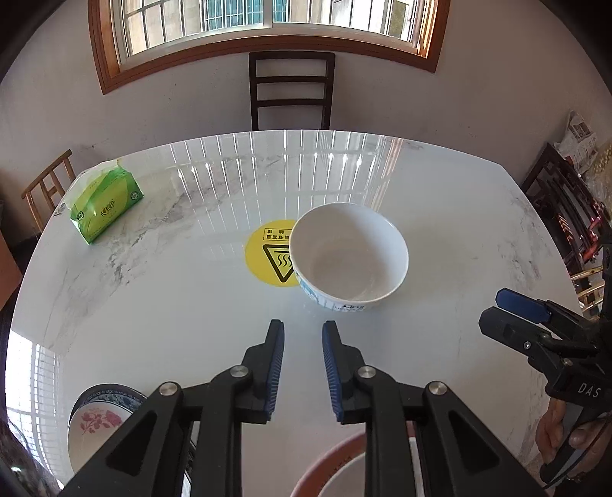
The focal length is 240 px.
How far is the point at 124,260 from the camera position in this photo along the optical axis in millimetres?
265

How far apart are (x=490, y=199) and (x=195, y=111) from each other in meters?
1.10

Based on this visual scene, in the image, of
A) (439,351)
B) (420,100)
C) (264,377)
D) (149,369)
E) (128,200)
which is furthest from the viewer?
(420,100)

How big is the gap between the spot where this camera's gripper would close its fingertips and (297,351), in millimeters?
103

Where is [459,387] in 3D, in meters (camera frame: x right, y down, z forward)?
(0.178, 0.140, 0.194)

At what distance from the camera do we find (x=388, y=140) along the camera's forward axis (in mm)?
460

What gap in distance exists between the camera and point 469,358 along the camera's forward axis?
0.21 metres

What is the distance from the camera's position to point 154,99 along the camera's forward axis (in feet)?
2.23

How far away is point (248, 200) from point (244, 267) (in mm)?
115

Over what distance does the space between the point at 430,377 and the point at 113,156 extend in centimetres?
144.6

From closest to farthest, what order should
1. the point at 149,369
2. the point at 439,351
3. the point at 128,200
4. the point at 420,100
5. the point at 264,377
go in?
the point at 264,377 < the point at 149,369 < the point at 439,351 < the point at 128,200 < the point at 420,100

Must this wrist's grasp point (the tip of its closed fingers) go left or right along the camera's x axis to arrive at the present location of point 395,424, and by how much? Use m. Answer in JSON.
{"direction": "right", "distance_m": 0.027}

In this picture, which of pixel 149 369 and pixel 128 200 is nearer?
pixel 149 369

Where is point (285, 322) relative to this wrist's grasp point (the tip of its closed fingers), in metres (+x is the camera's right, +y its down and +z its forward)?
(-0.017, 0.025, 0.105)

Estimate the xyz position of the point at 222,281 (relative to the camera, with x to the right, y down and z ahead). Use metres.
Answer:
(-0.091, 0.020, 0.257)

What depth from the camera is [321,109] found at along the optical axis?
88.2 cm

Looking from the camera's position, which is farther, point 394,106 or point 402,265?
point 394,106

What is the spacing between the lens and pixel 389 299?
253 mm

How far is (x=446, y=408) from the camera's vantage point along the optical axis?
0.177ft

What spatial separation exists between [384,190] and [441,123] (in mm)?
1071

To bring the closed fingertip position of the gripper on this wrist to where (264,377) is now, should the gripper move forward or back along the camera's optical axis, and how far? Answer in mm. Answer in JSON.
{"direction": "back", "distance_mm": 53}

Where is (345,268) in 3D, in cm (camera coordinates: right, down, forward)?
(5.2, 0.5, 27.2)

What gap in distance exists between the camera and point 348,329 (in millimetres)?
234

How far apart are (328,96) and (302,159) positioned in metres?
0.69

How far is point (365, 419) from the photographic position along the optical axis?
0.215 feet

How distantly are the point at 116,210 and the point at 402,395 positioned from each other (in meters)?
0.43

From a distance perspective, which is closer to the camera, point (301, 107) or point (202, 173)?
point (202, 173)
